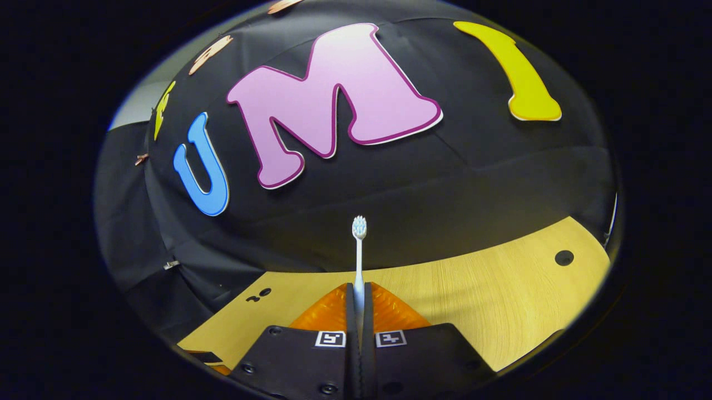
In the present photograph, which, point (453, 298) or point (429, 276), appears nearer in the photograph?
point (453, 298)

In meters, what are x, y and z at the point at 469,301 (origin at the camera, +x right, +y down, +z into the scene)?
(0.200, 0.196, 0.227)

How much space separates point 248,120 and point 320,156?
18.5 centimetres

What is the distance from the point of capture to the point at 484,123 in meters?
0.21

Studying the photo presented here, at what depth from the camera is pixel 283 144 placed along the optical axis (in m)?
0.29

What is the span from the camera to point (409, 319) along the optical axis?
3.10 inches

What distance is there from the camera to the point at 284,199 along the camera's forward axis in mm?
362

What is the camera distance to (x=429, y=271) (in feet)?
1.20

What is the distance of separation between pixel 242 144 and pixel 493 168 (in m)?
0.49

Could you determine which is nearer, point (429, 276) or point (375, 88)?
point (375, 88)

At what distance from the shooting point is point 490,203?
0.28 m

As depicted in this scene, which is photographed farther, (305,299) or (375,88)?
(305,299)

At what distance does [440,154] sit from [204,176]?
0.57 m

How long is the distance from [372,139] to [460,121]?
14.7 cm

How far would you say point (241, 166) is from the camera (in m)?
0.33

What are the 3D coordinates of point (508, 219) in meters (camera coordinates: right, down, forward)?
(0.323, 0.036, 0.279)

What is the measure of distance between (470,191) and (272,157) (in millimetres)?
375

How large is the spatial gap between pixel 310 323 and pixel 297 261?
0.48 metres

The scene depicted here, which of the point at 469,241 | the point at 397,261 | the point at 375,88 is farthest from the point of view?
the point at 397,261

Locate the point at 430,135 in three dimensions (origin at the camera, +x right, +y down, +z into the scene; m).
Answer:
(0.114, -0.122, 0.242)

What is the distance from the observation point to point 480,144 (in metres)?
0.23

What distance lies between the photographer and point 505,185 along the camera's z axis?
0.812 ft

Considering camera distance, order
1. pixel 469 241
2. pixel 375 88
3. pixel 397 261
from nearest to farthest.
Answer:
pixel 375 88 < pixel 469 241 < pixel 397 261
